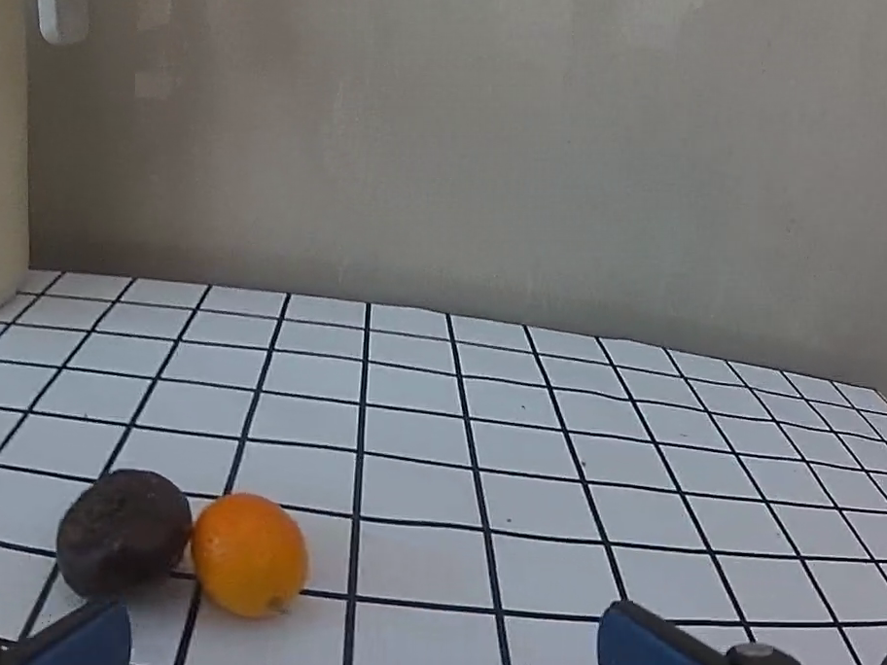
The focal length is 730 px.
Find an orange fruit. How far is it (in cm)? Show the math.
Location: (246, 544)
Endpoints: (203, 510), (292, 598)
Apparent size = √((292 - 203)² + (598 - 510)²) = 125 px
Real size ≈ 3.6 cm
Distance from the camera = focal length · real size / apparent size = 730 · 3.6 / 125 = 21.0 cm
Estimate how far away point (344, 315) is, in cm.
40.5
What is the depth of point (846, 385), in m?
0.440
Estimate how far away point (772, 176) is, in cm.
40.1
